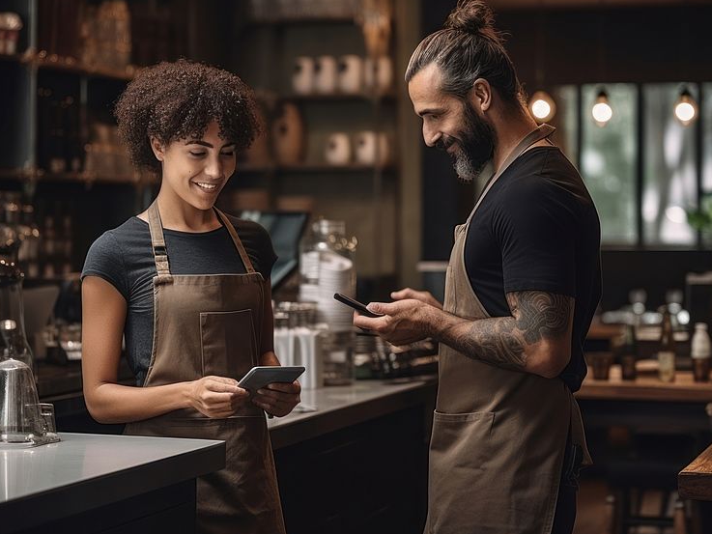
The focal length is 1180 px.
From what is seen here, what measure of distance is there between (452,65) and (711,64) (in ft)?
29.9

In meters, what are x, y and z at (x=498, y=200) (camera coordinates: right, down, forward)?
(0.28, -0.13, 2.29)

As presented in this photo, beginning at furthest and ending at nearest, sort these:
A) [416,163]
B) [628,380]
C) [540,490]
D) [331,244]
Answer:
1. [416,163]
2. [628,380]
3. [331,244]
4. [540,490]

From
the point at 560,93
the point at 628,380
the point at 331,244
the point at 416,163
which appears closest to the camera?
the point at 331,244

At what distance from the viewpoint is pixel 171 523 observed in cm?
228

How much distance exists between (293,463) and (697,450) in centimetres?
245

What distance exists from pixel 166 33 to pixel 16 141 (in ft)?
4.53

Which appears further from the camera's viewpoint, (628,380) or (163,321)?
(628,380)

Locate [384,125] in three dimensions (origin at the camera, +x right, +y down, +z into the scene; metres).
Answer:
(0.18, -0.90, 7.44)

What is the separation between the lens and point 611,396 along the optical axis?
5.17 metres

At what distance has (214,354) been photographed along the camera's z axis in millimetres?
2497

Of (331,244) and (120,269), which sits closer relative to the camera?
(120,269)

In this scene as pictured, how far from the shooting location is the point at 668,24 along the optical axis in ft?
35.9

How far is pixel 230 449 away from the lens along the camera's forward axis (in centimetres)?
247

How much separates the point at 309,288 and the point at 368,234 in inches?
141

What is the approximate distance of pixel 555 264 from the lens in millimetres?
2221

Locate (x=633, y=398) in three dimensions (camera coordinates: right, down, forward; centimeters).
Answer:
(121, 57, 515)

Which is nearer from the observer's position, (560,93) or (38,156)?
(38,156)

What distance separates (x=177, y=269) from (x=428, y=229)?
464 centimetres

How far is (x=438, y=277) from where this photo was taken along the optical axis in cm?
476

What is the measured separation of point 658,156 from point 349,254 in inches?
337

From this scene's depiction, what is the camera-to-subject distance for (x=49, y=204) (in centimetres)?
556

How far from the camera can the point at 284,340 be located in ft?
11.7
